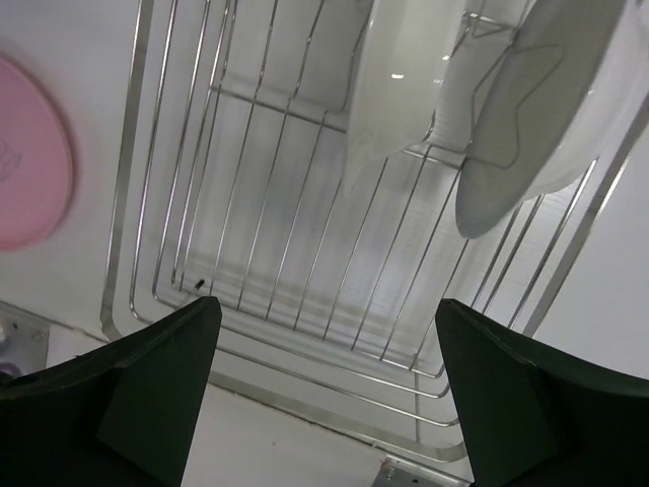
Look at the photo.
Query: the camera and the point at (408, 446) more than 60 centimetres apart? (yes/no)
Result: no
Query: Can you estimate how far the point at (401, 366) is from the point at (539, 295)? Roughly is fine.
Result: approximately 15 centimetres
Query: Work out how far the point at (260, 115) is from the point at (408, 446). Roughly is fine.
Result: approximately 31 centimetres
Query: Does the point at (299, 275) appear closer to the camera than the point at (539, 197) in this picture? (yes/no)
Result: no
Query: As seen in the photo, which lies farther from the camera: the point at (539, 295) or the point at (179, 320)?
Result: the point at (539, 295)
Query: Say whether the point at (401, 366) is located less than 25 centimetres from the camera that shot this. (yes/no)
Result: no
